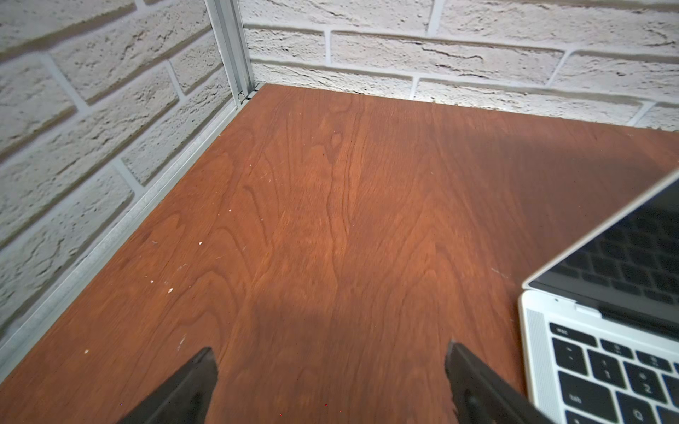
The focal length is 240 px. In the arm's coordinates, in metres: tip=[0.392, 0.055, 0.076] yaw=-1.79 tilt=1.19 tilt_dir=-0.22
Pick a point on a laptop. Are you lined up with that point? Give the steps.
Laptop: pixel (599, 301)
Going straight down, the gripper lands at: (334, 383)
Offset right in the image ~ 0.177 m
Offset up in the image ~ 0.041 m
Image right, in the arm's axes = (cos(yaw), sin(yaw)) = (cos(-1.79), sin(-1.79)) = (-0.217, -0.976)
Image up, in the arm's axes = (-sin(yaw), cos(yaw)) = (0.976, -0.217)
Move = offset right * image right + offset up * image up = 0.177 * (-0.217, -0.976) + 0.041 * (0.976, -0.217) = (0.002, -0.182) m
Target = tip + move = (0.392, 0.055) + (0.002, -0.182) = (0.394, -0.127) m
Distance to move = sqrt(0.002**2 + (-0.182)**2) = 0.182 m
Lined up (within 0.02 m)? 0.182 >= 0.02, so no
